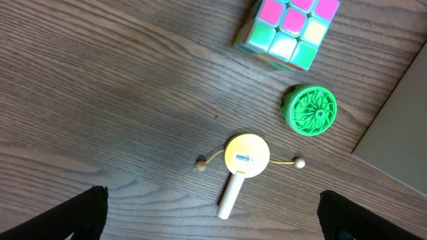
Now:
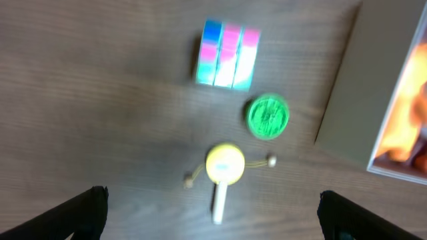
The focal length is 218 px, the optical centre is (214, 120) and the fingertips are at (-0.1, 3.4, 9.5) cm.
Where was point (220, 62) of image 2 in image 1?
[284, 25]
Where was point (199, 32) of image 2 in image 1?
out of view
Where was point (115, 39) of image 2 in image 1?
out of view
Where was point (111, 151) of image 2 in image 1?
[119, 109]
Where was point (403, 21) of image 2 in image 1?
out of view
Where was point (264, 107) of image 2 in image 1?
[312, 97]
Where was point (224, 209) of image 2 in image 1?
[234, 204]
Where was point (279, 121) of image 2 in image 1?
[324, 118]
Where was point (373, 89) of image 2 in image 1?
out of view
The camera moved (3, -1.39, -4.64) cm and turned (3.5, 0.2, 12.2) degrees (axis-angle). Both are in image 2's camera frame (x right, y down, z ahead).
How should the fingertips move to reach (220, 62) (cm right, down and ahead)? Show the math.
Match in image 1: (284, 25)
Lens distortion: small
Without the rotation = (284, 25) rotated by (-3.5, -0.2, -12.2) degrees = (262, 28)
Disparity in x = 262 - 220 = 42 px
Pixels from centre = 262 - 214 = 48 px
Depth = (focal length × move right - pixels from centre × move ahead) / disparity = (218 × 3 - 48 × (-4.64)) / 42 = (654 - (-222.72)) / 42 = 876.72 / 42 = 20.9 cm
Right of the camera = (x - centre x) × depth / focal length = (220 - 214) × 20.9 / 218 = 0.6 cm
Down from the camera = (y - centre y) × depth / focal length = (62 - 120) × 20.9 / 218 = -5.6 cm
Offset = (right, down, depth) - fingertips = (0.6, -5.6, 20.9) - (-0.1, 3.4, 9.5) = (0.7, -9.0, 11.4) cm
Between the fingers? no
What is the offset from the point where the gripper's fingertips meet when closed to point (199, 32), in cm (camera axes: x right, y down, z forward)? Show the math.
Match in image 1: out of view, so can't triangulate
Depth by eye ≈ 25.7 cm
Right of the camera = (x - centre x) × depth / focal length = (199 - 214) × 25.7 / 218 = -1.8 cm
Down from the camera = (y - centre y) × depth / focal length = (32 - 120) × 25.7 / 218 = -10.4 cm
Offset = (right, down, depth) - fingertips = (-1.8, -10.4, 25.7) - (-0.1, 3.4, 9.5) = (-1.7, -13.8, 16.2) cm
Between the fingers? no
